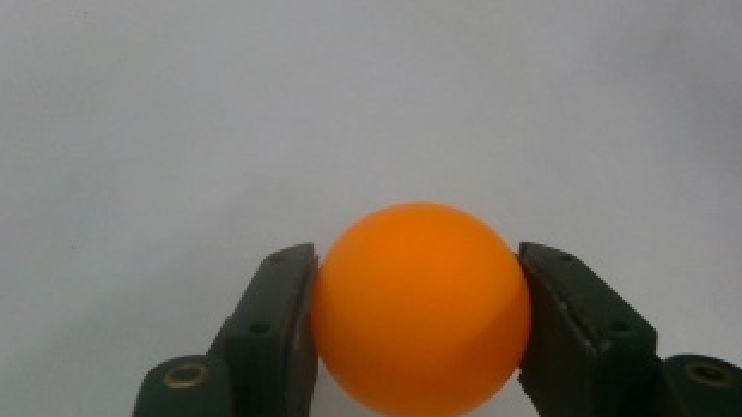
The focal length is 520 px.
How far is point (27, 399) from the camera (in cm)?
11.9
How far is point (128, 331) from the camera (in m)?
0.131
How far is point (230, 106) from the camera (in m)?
0.170
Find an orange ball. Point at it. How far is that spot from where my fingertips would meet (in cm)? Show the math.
Where the fingertips would meet: at (410, 288), depth: about 11.4 cm
Orange ball: at (420, 312), depth: about 7.2 cm
Forward = object depth - fingertip depth = 7.2 - 11.4 = -4.2 cm
Right of the fingertips: about -0.2 cm
Down from the fingertips: about 0.1 cm
Straight-line distance = sqrt(forward^2 + right^2 + down^2) = sqrt((-4.2)^2 + (-0.2)^2 + 0.1^2) = 4.2 cm
